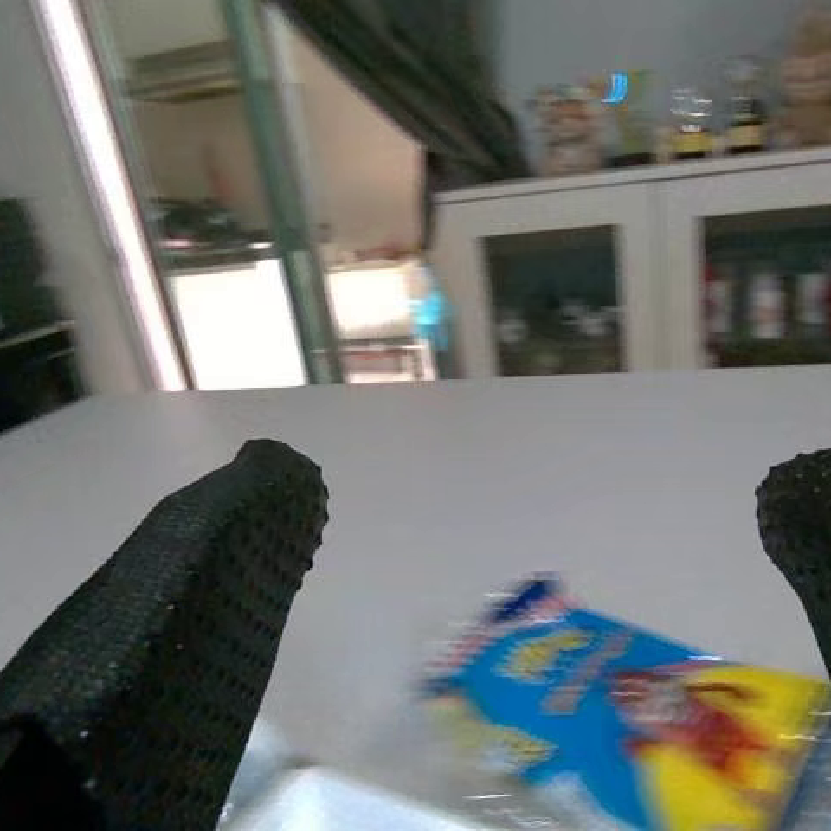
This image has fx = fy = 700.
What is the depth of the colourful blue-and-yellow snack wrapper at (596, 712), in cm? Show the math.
Actual size ~ 12.7 cm
Opposite edges: (443, 654), (791, 788)
Size in the image = sqrt((791 - 443)**2 + (788 - 654)**2) = 373 px
Distance = focal length * actual size / size in the image = 700 * 12.7 / 373 = 23.8 cm
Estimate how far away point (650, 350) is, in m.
1.126
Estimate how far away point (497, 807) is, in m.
0.220
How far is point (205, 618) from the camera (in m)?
0.068
